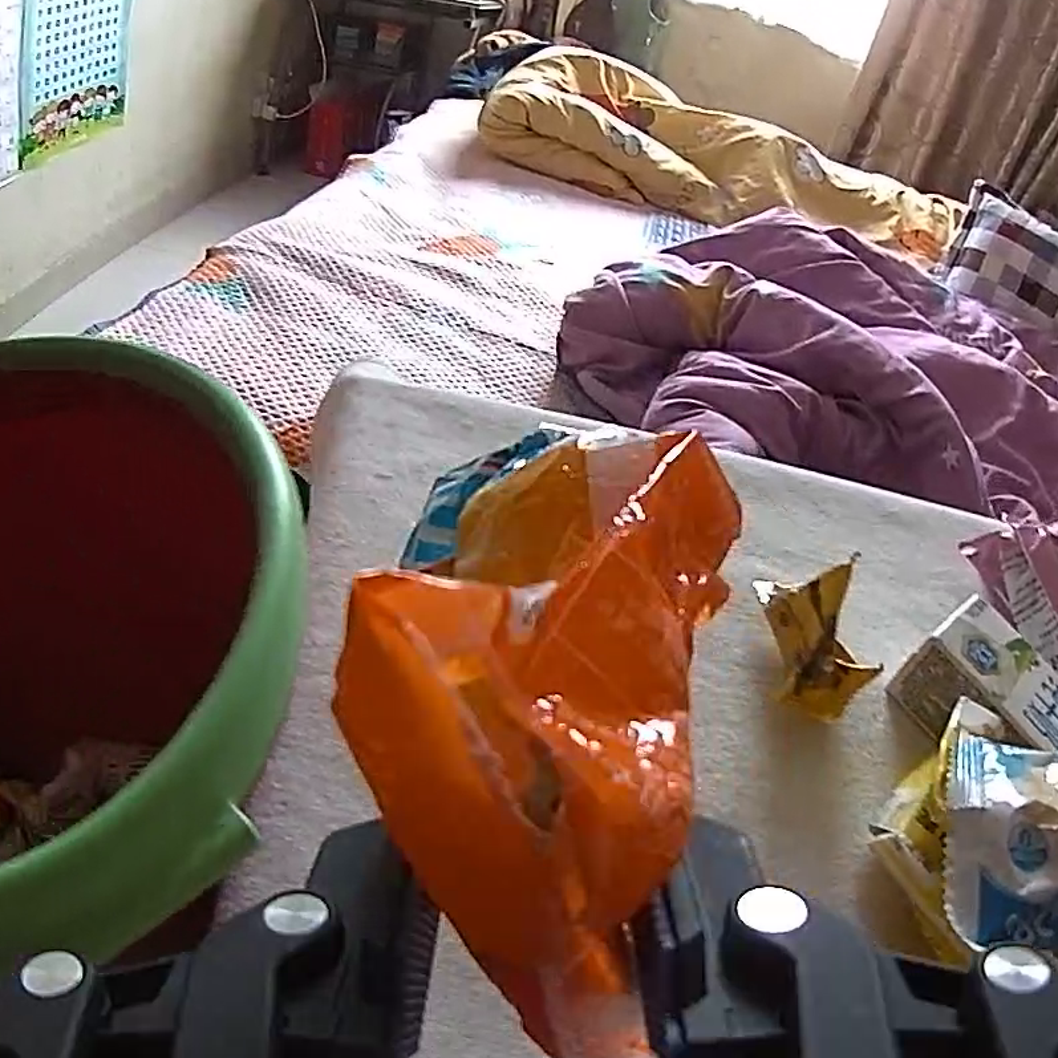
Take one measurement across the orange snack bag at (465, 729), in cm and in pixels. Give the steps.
Physical span ≈ 4.0 cm
Opposite edges: (333, 710), (692, 763)
Span in the image = sqrt((692 - 333)^2 + (763 - 710)^2) = 363 px
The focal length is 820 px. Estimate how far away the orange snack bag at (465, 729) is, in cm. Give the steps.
Distance = focal length * physical span / span in the image = 820 * 4.0 / 363 = 9.0 cm
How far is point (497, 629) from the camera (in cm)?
8.8
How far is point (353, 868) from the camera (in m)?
0.088
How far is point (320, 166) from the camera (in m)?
2.551
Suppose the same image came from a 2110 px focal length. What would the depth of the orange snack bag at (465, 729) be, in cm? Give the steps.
Distance = focal length * physical span / span in the image = 2110 * 4.0 / 363 = 23.3 cm
